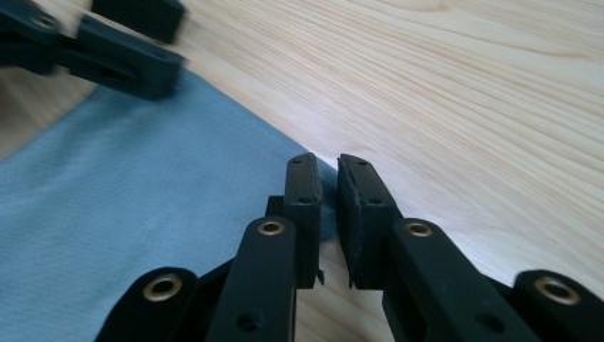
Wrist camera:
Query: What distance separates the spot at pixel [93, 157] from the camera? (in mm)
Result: 134 mm
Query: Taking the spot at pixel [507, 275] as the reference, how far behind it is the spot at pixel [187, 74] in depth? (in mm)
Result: 51 mm
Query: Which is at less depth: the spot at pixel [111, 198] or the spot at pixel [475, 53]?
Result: the spot at pixel [111, 198]
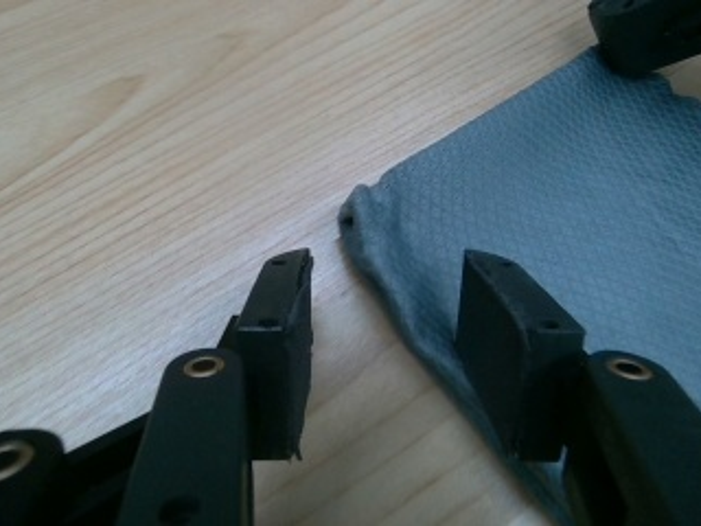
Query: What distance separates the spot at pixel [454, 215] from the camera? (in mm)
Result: 108 mm
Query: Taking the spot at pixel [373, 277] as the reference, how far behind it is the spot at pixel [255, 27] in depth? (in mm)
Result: 47 mm
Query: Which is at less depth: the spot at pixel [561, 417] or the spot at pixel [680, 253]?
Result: the spot at pixel [561, 417]
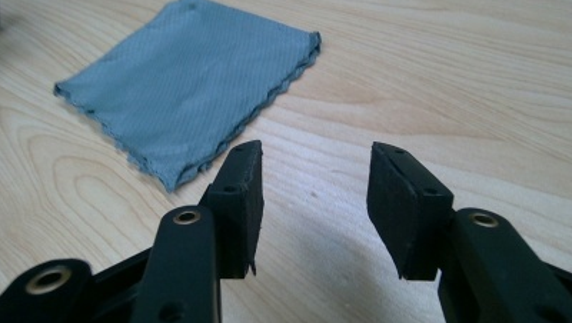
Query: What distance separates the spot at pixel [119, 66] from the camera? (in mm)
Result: 207 mm
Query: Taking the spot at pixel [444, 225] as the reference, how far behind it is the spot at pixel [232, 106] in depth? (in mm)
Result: 108 mm
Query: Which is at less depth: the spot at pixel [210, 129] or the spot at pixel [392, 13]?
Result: the spot at pixel [210, 129]
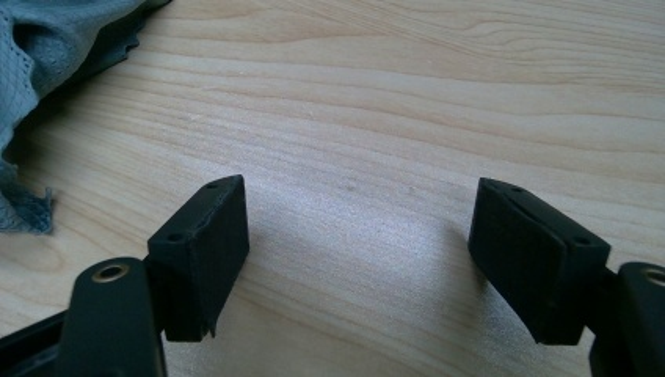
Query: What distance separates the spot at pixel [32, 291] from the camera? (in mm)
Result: 98 mm
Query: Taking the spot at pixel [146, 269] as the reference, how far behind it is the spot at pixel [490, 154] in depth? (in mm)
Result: 60 mm
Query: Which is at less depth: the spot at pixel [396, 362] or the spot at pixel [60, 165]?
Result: the spot at pixel [396, 362]
